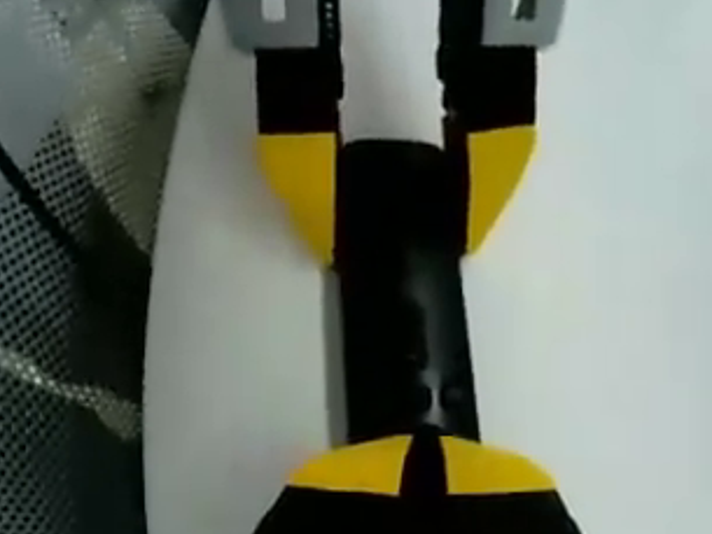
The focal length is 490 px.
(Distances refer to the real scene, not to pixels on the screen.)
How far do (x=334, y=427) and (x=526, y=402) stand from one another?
0.061m

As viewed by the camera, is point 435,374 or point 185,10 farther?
point 185,10

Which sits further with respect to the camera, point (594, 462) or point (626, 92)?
point (626, 92)

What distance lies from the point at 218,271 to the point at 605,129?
16.4 centimetres

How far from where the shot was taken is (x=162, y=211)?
0.543ft

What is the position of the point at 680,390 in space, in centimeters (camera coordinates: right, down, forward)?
(11.6, 5.0, 14.9)

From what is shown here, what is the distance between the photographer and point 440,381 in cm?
13.5

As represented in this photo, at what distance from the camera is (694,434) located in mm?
144

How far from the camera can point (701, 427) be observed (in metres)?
0.145

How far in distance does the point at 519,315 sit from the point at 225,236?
10.2cm

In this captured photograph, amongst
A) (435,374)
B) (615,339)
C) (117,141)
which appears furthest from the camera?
(117,141)

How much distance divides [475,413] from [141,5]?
21.9 cm

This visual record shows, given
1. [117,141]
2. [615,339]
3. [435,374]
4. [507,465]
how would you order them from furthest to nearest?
1. [117,141]
2. [615,339]
3. [435,374]
4. [507,465]

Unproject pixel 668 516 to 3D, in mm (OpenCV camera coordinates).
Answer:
(105, 94, 134)

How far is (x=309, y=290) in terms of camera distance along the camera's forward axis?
15.9cm

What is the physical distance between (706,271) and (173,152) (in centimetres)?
21.4

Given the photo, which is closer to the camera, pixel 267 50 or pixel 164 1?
pixel 267 50

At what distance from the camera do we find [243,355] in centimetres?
15.1

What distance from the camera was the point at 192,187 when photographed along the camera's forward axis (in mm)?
168

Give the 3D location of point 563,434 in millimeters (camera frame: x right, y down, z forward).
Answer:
(65, 57, 146)

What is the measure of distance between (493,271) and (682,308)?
7.9 centimetres

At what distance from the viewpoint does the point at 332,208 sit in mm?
139

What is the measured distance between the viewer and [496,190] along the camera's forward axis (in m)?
0.136
